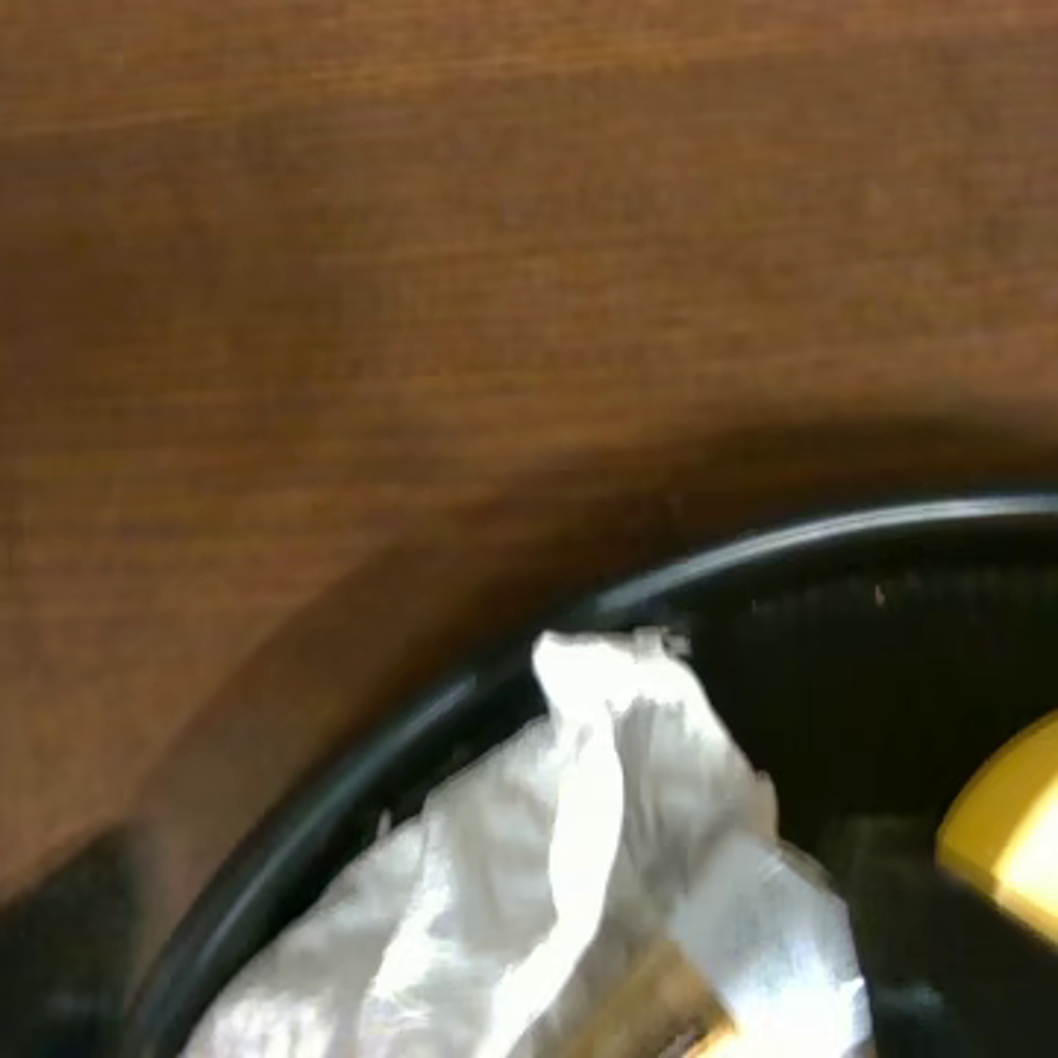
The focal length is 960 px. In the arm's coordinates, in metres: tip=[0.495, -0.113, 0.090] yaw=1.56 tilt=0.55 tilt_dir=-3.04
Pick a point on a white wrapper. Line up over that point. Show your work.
White wrapper: pixel (559, 865)
Spot straight below the gripper: (522, 771)
Gap right in the image ≈ 0.006 m
Gap up in the image ≈ -0.015 m
Image right, in the arm's axes = (cos(yaw), sin(yaw)) = (cos(1.56), sin(1.56)) = (0.011, 1.000)
Image up, in the arm's axes = (-sin(yaw), cos(yaw)) = (-1.000, 0.011)
Move = gap right × image right + gap up × image up = 0.006 × (0.011, 1.000) + (-0.015) × (-1.000, 0.011) = (0.015, 0.006) m
Goal = tip + move = (0.495, -0.113) + (0.015, 0.006) = (0.510, -0.107) m
Distance to move = √(0.015² + 0.006²) = 0.016 m
Already lined up (within 0.02 m)? 0.016 < 0.02, so yes
